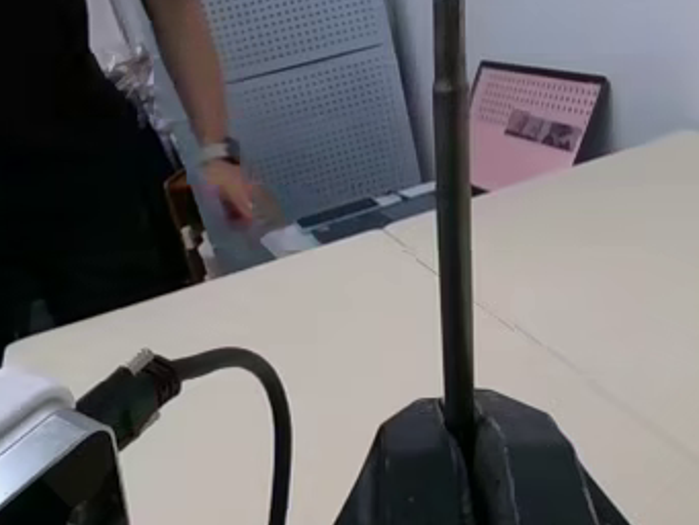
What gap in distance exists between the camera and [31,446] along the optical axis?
0.469ft

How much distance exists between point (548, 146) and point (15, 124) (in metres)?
0.62

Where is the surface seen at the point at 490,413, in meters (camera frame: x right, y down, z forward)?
(0.015, 0.016, 0.083)

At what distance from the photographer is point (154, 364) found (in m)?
0.19

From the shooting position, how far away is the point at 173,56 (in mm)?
1050

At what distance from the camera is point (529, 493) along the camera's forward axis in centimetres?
7.0

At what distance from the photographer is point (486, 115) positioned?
113.0cm

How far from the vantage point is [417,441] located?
0.08m

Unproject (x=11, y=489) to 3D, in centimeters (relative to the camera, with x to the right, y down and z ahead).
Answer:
(-5.7, 3.8, 13.4)

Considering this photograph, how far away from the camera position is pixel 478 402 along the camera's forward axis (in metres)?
0.09

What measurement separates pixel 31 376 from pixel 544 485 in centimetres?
12.1

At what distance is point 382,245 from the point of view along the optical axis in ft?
2.58

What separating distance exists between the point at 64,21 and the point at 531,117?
56.7 cm

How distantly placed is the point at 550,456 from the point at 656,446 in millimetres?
376

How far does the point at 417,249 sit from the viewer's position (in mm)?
751

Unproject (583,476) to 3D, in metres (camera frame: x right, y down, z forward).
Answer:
(0.022, 0.020, 0.073)

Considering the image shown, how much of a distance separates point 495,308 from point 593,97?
0.46m
